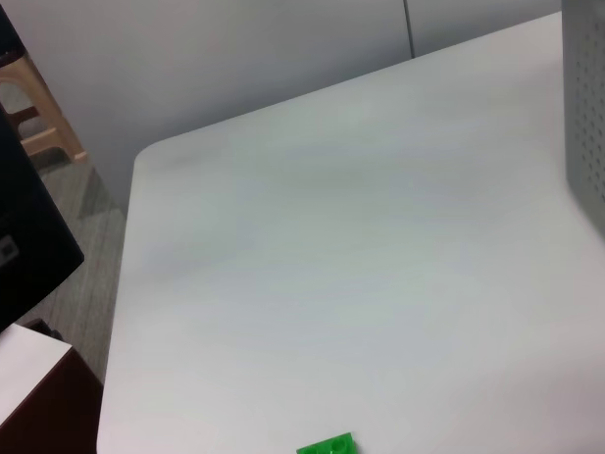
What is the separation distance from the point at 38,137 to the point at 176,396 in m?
2.077

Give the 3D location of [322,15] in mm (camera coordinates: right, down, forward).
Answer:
(20, -220, 621)

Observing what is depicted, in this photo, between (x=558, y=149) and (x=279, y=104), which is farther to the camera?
(x=279, y=104)

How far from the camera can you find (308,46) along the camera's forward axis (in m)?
0.638

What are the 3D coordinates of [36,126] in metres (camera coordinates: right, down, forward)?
(-1.091, -0.411, 2.469)

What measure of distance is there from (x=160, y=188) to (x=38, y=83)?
184.7 centimetres

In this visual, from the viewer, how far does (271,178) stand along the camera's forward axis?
0.534m

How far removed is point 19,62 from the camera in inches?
83.10

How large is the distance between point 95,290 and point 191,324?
133.1cm

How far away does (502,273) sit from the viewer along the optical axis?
380 millimetres

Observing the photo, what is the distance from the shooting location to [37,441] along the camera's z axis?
0.714 m

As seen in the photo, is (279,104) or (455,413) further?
(279,104)

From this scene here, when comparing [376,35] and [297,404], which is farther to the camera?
[376,35]

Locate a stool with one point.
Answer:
(30, 112)

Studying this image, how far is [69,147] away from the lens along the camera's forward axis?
223.1 centimetres

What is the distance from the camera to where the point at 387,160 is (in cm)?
50.6

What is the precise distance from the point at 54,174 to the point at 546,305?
217.5cm

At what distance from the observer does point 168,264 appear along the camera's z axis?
48.0 centimetres
